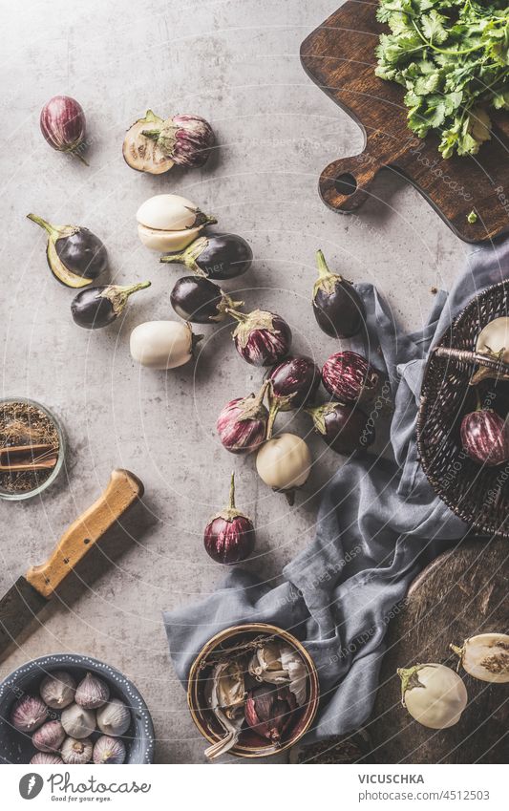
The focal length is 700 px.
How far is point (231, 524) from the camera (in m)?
0.918
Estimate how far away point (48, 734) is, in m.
0.909
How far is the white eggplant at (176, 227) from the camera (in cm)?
92.6
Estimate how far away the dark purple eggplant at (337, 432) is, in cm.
90.2
